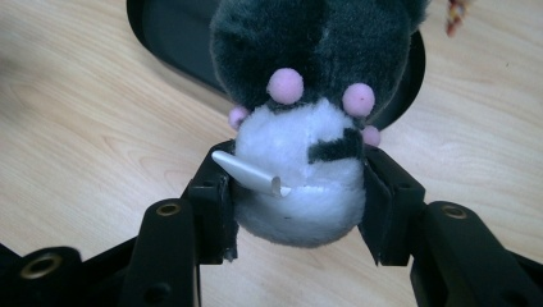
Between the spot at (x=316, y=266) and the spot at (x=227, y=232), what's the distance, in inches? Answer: about 7.6 inches
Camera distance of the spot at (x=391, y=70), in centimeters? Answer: about 8.5 centimeters
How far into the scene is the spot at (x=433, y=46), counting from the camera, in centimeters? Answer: about 27.3 centimeters
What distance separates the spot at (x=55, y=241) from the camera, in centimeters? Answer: about 27.2 centimeters
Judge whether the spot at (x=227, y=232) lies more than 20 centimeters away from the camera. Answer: nope
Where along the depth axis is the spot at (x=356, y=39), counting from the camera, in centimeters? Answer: about 8.0 centimeters
